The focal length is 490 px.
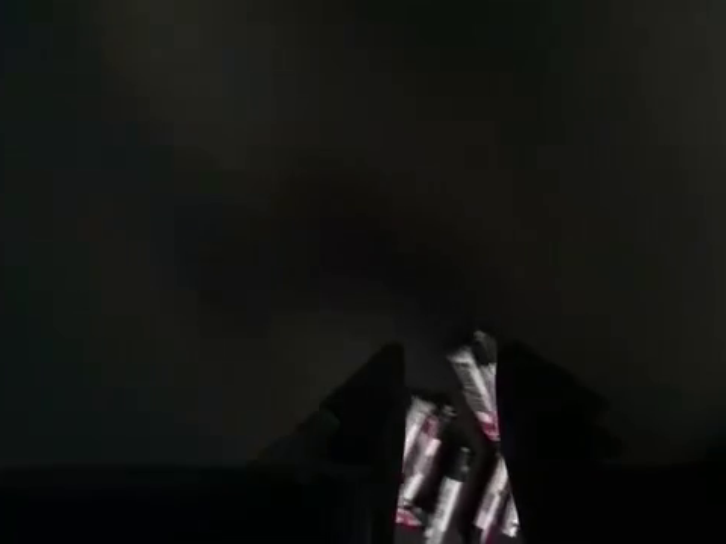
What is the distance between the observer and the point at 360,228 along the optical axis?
7.40 inches

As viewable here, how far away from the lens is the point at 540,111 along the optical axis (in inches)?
7.31

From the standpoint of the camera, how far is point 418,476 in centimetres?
20.1

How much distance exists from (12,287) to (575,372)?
8.63 inches

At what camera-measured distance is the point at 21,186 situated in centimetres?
17.7

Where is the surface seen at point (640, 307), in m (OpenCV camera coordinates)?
(0.118, 0.015, 0.202)

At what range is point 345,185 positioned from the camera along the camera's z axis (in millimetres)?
185

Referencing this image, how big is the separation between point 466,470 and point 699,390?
11.2 centimetres

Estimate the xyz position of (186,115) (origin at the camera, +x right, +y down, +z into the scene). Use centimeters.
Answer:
(-6.2, -5.5, 17.7)

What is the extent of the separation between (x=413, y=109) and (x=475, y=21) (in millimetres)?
39

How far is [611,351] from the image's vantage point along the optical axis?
20.4 cm

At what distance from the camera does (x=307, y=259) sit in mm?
188

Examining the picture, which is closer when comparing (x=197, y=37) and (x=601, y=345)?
(x=197, y=37)

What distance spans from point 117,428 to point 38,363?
1.45 inches

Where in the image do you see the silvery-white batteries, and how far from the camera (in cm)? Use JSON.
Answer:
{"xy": [446, 503], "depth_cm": 20.0}

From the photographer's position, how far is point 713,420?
213 millimetres
